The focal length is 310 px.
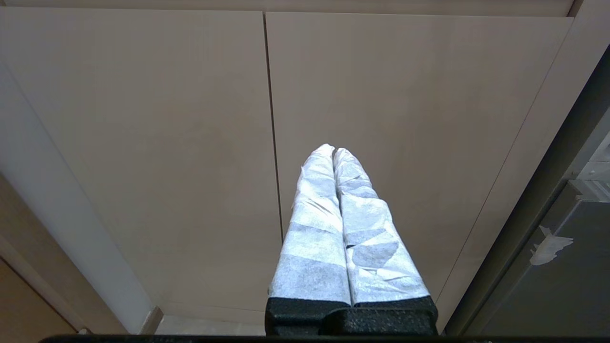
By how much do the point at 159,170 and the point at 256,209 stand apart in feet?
0.72

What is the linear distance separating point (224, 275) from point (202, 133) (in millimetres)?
469

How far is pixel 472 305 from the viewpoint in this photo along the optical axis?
0.80m

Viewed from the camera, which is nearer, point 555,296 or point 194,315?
point 555,296

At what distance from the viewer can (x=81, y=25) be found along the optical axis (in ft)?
1.56

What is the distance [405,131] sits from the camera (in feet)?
1.73

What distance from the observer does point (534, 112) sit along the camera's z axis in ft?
1.56

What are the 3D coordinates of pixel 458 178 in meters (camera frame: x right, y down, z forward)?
(0.282, 0.006, 0.573)

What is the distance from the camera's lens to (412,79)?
1.537 ft

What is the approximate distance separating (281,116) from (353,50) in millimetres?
159

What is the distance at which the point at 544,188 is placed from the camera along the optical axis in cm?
56.1

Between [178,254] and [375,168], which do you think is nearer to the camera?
[375,168]

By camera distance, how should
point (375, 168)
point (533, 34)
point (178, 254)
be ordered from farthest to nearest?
point (178, 254)
point (375, 168)
point (533, 34)

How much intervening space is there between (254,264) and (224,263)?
0.08 meters

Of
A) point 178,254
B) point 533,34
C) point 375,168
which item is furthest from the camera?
point 178,254

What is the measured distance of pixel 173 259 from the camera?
0.86 metres

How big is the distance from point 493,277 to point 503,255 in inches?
2.59

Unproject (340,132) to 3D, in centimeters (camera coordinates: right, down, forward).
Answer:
(6.0, -7.5, 54.3)

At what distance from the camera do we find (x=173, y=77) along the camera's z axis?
51.4cm

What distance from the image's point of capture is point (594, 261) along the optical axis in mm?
560

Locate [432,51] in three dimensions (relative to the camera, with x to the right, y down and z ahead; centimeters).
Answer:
(18.0, -17.7, 44.0)

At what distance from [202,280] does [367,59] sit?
0.76m

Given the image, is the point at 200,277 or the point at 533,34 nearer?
the point at 533,34
